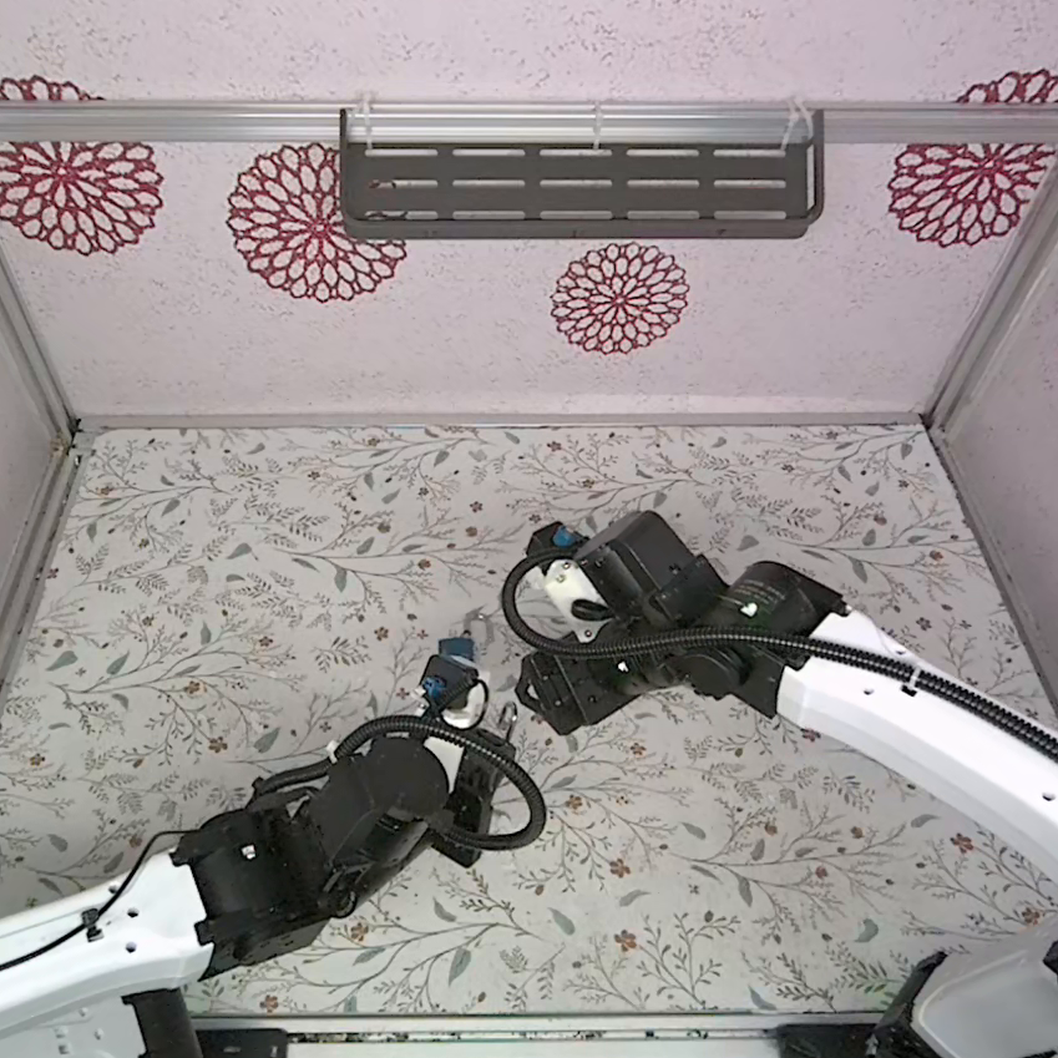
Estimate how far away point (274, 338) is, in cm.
118.4
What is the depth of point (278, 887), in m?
0.55
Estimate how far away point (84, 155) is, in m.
0.99
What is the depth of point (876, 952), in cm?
81.7
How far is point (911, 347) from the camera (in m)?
1.20
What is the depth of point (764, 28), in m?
0.89
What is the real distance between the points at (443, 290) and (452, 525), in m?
0.29
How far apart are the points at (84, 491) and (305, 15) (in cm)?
62.1
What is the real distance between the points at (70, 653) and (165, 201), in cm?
51.1
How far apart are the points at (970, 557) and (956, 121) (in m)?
0.49
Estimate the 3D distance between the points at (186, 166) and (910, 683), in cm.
86.8
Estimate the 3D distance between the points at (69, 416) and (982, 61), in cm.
114.6
